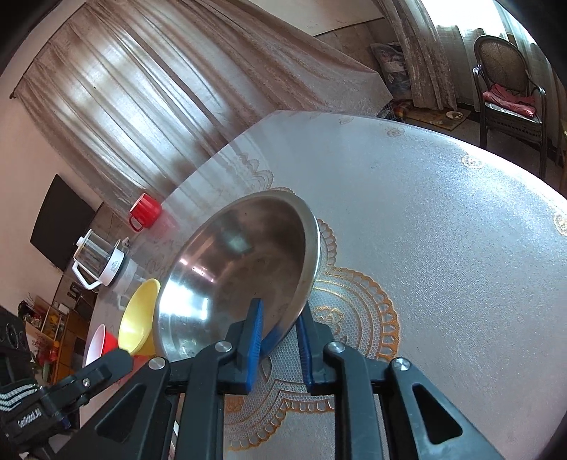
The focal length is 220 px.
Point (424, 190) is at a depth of 0.167 metres.
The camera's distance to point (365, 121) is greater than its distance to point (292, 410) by 0.175 metres.
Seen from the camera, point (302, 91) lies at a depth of 1.239 metres.
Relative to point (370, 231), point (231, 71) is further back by 0.992 metres.
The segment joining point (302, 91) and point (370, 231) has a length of 1.521 metres.
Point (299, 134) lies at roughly 0.390 metres from the camera.
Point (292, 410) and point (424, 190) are 0.216 metres apart.
